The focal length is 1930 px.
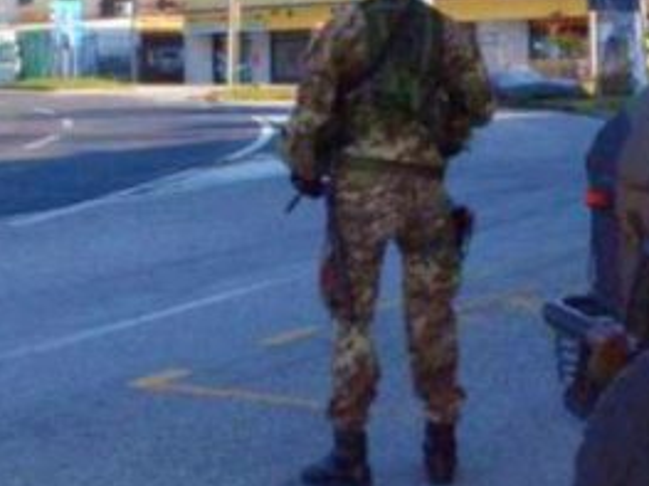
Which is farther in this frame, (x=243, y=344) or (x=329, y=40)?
(x=243, y=344)

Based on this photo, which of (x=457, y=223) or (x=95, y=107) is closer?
(x=457, y=223)

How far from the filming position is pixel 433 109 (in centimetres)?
634

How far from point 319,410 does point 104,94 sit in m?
53.7

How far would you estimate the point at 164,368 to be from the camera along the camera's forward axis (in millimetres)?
8807

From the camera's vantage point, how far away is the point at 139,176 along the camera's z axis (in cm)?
2142

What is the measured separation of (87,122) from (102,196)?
19635 millimetres

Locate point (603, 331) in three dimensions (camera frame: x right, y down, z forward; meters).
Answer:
(0.67, 0.21, 4.60)

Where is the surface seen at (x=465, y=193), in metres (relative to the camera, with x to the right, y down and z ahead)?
(1.30, -0.45, 17.81)

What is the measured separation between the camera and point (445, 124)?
6.41 meters

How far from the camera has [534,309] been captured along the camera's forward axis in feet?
34.2

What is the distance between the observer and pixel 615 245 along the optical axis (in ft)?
15.3

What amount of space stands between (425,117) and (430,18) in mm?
320

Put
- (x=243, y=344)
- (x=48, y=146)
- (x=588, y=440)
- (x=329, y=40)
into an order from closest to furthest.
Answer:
(x=588, y=440)
(x=329, y=40)
(x=243, y=344)
(x=48, y=146)

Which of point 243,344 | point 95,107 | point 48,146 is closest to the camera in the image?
point 243,344

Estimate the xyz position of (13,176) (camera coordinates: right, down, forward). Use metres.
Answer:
(-3.51, -0.75, 21.93)

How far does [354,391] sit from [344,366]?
88mm

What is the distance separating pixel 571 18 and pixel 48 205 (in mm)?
51410

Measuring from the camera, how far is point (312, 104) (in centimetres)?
624

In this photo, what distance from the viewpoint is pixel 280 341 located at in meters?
9.54

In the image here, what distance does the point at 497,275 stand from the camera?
11949 mm

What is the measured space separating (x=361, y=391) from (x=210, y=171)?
15484mm

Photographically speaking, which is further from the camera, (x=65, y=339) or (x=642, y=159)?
(x=65, y=339)
